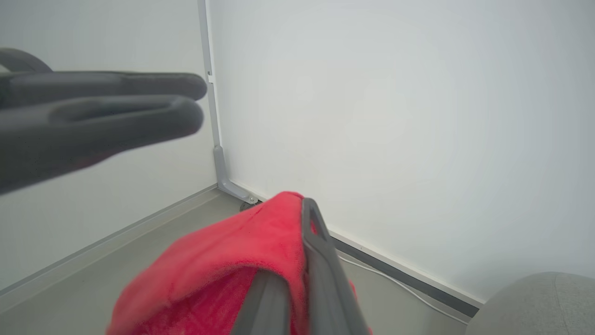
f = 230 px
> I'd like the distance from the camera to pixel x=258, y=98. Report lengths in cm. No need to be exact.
77 cm.
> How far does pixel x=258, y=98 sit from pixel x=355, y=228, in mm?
541 mm.
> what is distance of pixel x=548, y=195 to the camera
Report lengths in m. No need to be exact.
0.45 m.
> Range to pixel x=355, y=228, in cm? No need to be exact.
77 cm.
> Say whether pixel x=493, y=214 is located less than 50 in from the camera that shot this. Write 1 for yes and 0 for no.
1
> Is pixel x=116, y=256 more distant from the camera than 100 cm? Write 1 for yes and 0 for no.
0
